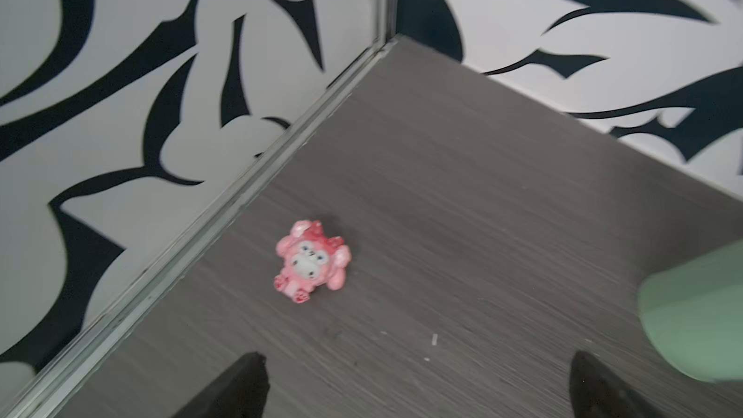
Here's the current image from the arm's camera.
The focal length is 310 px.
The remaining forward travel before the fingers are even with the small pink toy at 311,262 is 17.7 cm.
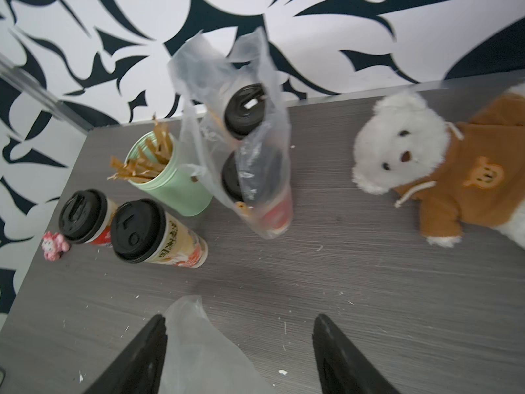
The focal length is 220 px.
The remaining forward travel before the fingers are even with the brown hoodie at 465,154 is 22.2 cm.
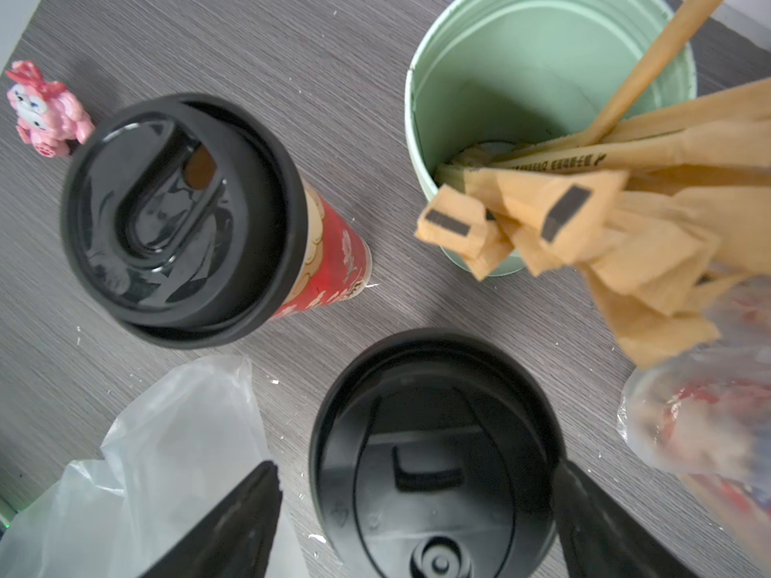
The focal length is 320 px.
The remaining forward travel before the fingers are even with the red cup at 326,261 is 8.3 cm.
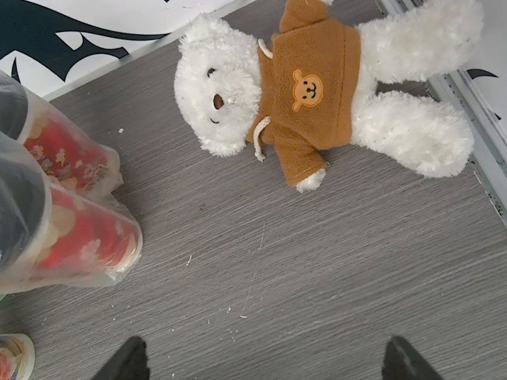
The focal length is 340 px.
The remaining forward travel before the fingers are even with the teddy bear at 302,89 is 28.2 cm.
